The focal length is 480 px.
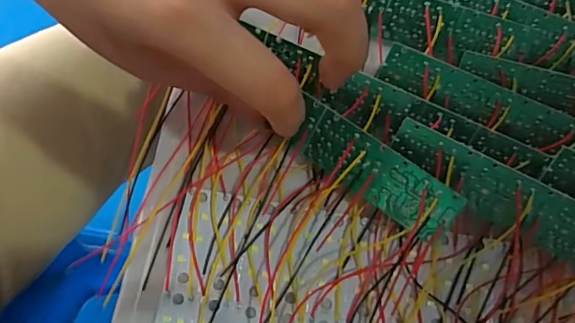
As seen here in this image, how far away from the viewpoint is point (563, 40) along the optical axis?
0.235m

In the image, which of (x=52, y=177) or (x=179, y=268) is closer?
(x=179, y=268)

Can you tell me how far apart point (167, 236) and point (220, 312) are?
0.042 meters

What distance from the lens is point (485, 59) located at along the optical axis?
22.5cm

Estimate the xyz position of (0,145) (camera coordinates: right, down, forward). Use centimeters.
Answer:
(-24.8, -1.4, 41.3)

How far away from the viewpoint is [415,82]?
22.4 centimetres

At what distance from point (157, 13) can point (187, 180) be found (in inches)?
3.50

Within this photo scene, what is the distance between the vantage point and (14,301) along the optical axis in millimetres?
431

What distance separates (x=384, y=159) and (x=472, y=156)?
0.119ft

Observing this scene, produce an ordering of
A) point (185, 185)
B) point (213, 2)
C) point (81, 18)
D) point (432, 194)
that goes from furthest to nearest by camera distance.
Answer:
1. point (185, 185)
2. point (432, 194)
3. point (81, 18)
4. point (213, 2)

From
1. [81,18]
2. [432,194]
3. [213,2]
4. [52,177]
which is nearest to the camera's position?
[213,2]

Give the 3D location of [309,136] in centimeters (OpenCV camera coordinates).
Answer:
(1.0, -1.1, 21.8)

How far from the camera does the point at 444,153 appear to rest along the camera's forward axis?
0.668ft

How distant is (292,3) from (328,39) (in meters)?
0.017

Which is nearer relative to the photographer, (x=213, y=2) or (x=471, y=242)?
(x=213, y=2)

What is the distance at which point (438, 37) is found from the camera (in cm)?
23.7

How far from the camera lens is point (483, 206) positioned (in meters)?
0.209

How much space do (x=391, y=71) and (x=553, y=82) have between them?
7.6 cm

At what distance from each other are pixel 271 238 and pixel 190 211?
4.0 cm

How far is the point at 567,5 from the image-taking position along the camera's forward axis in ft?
0.785

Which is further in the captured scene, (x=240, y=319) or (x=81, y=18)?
(x=240, y=319)

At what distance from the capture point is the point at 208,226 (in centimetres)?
22.0

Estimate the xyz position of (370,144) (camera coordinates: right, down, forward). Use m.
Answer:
(0.036, -0.007, 0.205)
